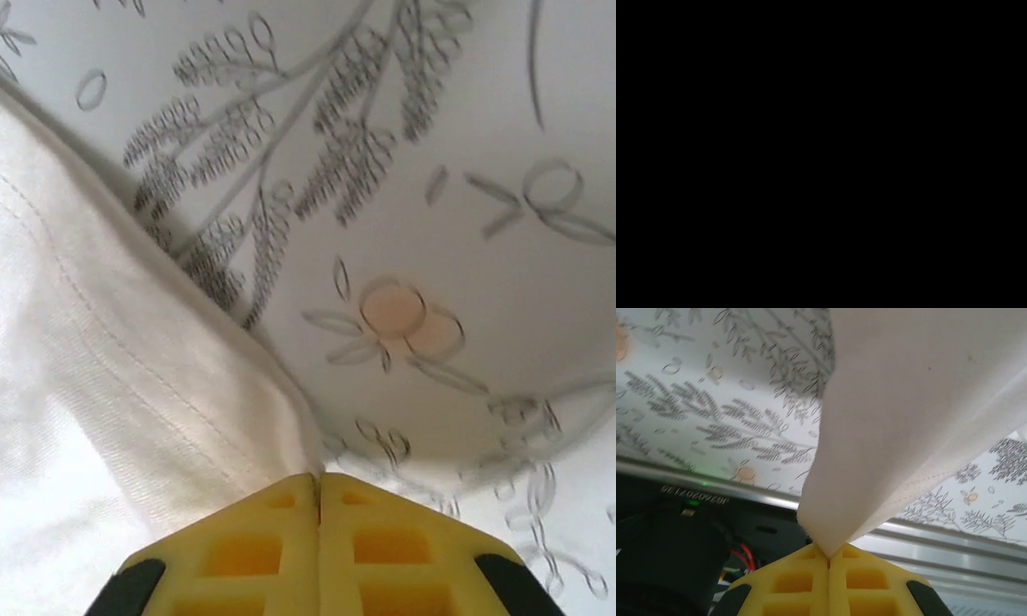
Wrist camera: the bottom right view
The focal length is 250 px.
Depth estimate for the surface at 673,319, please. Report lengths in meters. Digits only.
0.119
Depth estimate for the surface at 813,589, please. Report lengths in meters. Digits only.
0.060
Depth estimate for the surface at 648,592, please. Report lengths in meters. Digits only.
0.128
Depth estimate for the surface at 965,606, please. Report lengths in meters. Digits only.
0.286
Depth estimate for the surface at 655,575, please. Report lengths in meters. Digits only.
0.129
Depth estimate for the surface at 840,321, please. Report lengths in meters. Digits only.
0.118
